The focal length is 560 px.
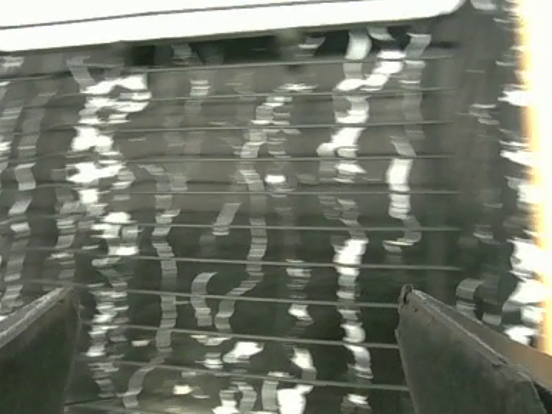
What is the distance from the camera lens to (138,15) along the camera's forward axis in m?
0.44

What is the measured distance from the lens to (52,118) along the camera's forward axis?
495 mm

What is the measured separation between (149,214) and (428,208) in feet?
0.70

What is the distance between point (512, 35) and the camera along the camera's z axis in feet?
1.46

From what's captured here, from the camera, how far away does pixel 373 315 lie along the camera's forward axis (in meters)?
0.39

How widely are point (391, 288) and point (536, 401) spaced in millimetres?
320

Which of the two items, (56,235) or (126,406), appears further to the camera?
(56,235)

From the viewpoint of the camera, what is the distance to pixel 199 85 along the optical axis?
47.8cm

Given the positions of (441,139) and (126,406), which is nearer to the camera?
(126,406)

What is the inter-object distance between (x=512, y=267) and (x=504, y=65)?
15.6 cm

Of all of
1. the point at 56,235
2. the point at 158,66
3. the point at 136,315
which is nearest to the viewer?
the point at 136,315

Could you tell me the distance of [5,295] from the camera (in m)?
0.45

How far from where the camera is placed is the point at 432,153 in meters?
0.42

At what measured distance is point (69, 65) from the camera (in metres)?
0.51

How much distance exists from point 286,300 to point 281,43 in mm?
213

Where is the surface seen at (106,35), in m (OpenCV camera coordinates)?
(-0.142, -0.143, 0.464)

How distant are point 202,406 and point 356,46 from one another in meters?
0.30

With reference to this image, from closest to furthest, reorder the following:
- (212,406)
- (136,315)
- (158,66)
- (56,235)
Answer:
(212,406) < (136,315) < (56,235) < (158,66)

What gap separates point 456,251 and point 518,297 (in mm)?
49

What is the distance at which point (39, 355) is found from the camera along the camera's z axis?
0.12 metres

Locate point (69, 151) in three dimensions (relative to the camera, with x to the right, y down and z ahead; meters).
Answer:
(-0.181, -0.049, 0.480)

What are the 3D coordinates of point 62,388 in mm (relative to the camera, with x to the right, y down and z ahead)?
(-53, 45, 134)

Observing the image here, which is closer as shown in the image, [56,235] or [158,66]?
[56,235]
